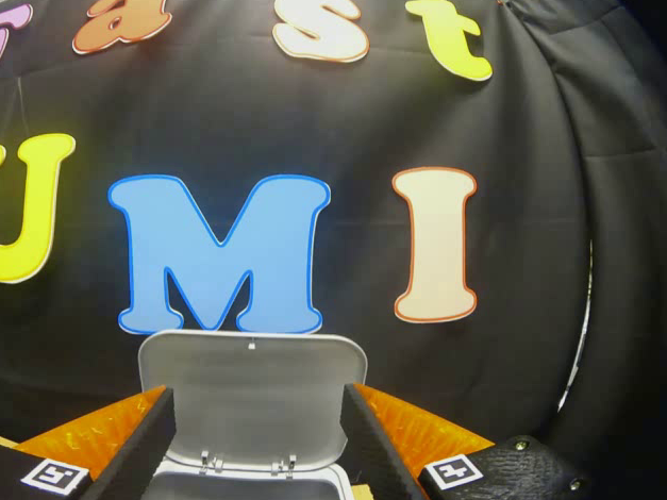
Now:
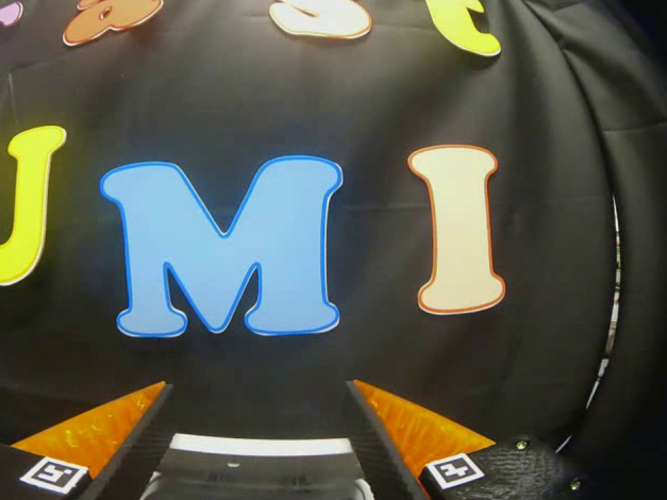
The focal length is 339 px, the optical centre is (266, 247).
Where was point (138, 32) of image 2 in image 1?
[146, 45]
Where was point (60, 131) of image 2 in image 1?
[69, 139]
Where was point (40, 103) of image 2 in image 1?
[49, 109]
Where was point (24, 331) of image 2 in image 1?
[28, 327]
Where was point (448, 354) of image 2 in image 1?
[421, 359]
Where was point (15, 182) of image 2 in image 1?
[24, 186]
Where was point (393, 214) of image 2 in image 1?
[376, 230]
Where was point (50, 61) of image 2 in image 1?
[59, 67]
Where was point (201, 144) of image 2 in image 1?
[202, 158]
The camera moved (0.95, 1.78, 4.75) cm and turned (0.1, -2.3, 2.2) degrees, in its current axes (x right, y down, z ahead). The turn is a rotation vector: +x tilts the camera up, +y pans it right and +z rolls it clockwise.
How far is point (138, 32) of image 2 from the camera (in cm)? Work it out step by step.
In image 1: (146, 45)
Lens distortion: too large to triangulate
Estimated depth: about 44.9 cm
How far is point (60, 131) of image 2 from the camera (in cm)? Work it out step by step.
In image 1: (69, 139)
Lens distortion: too large to triangulate
Estimated depth: about 44.6 cm
